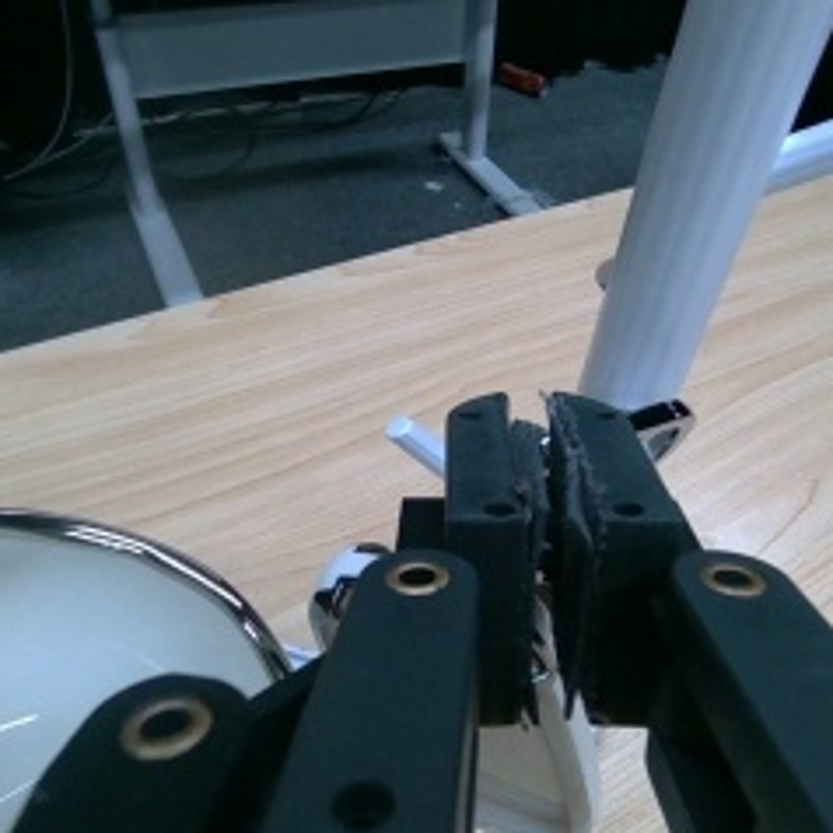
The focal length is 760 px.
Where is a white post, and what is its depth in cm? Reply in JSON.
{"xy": [750, 40], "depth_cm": 10.0}
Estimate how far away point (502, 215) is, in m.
1.64
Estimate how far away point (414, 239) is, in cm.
156.0
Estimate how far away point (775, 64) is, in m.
0.10
